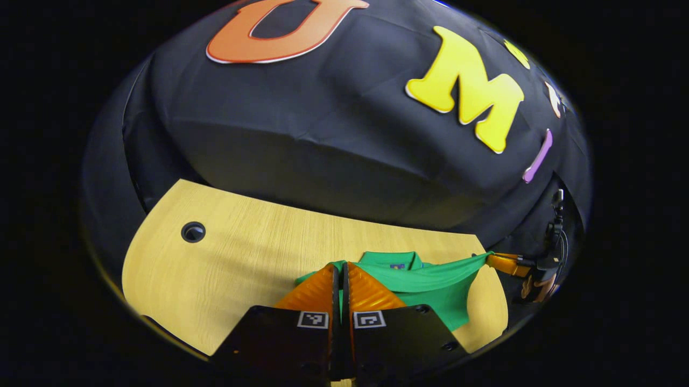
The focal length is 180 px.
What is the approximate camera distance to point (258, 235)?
0.950 feet

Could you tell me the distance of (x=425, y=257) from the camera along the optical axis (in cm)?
37.9

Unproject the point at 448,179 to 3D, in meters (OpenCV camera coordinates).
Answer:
(0.252, -0.049, 0.352)

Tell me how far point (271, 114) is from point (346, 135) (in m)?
0.14

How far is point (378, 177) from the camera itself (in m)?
0.34

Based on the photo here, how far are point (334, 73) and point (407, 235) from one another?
45.2cm

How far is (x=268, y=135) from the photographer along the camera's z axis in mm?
262

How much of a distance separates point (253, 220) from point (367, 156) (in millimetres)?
266

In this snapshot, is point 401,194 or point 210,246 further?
point 401,194

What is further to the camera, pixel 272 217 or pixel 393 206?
pixel 393 206

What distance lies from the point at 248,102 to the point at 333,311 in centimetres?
32.7

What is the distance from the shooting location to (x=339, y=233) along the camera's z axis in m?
0.37

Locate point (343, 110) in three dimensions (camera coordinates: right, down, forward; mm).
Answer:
(1, -160, 248)

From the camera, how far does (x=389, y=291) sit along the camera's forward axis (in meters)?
0.09

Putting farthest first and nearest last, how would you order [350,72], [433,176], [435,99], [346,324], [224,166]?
[433,176], [224,166], [435,99], [350,72], [346,324]

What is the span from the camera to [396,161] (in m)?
0.32

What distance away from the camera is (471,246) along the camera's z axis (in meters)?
0.49

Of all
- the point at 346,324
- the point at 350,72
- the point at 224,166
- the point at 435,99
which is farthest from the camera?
the point at 224,166

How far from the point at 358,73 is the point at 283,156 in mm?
212

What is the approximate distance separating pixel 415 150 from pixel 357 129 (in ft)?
0.40

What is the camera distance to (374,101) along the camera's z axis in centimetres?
23.7

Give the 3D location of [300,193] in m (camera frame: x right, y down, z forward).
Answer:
(-0.091, -0.009, 0.361)

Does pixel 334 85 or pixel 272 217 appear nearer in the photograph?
pixel 334 85
